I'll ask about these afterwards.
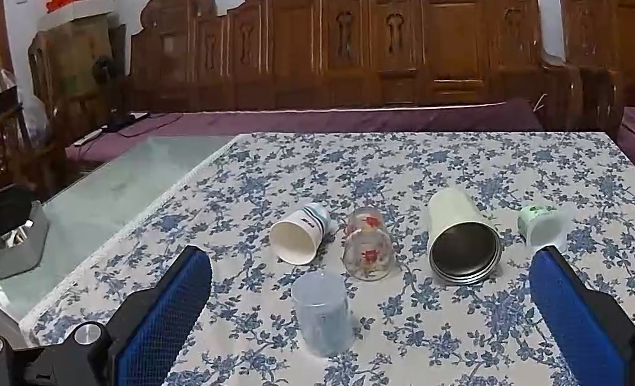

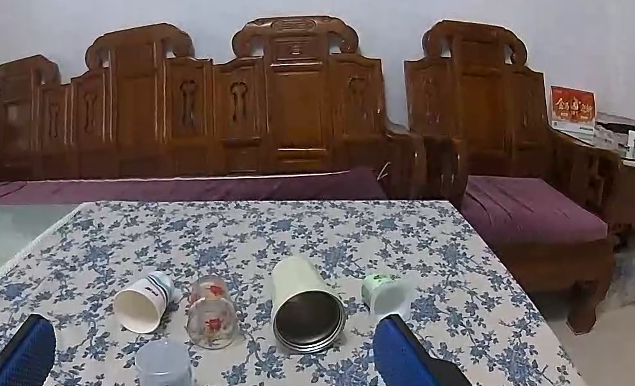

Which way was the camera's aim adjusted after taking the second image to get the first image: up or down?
down
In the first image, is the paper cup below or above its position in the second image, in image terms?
above
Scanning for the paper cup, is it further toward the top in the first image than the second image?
yes
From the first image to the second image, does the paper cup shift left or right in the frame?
left
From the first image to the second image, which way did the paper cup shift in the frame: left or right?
left
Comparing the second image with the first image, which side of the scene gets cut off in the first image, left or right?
right
